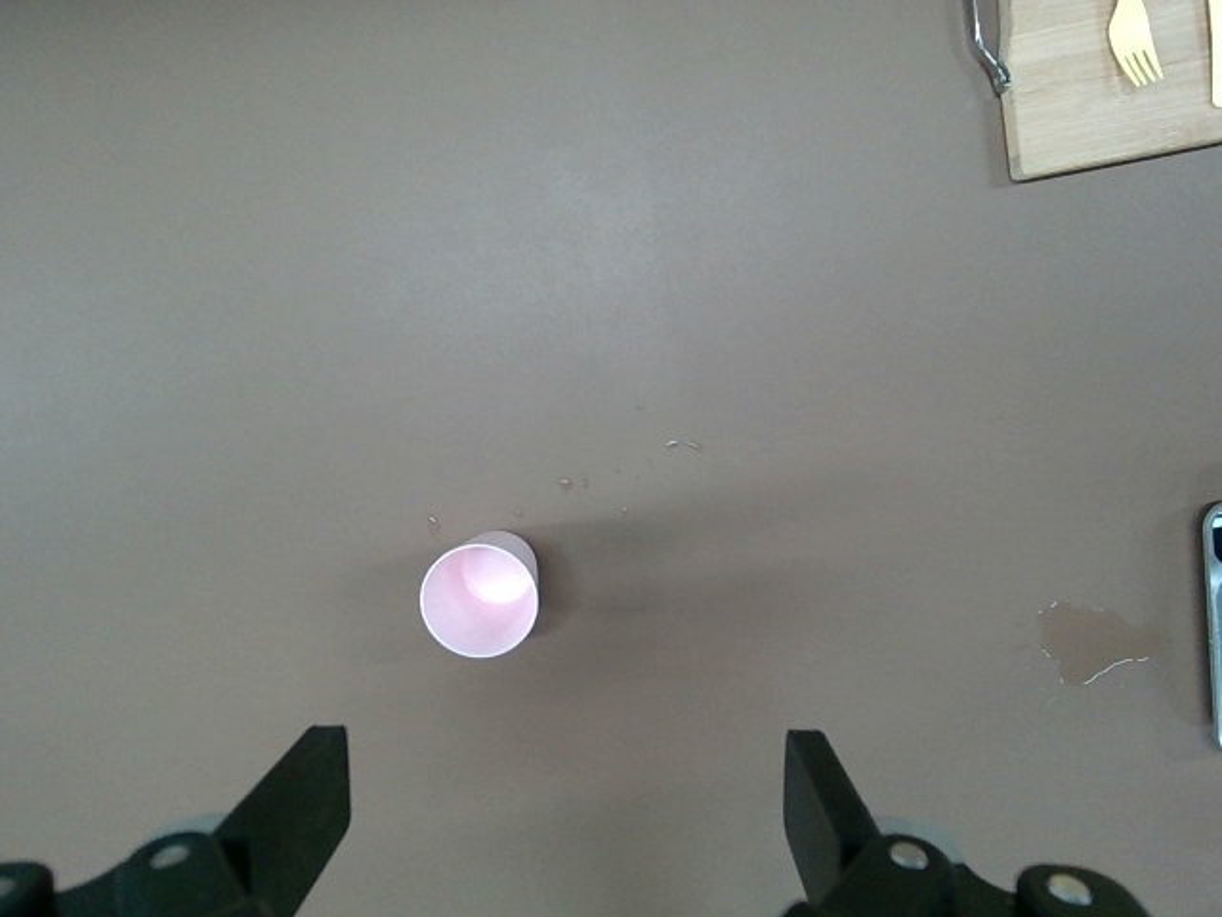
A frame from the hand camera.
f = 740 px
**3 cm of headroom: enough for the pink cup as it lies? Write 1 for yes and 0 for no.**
0

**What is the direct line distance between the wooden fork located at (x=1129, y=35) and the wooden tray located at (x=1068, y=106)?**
5.7 cm

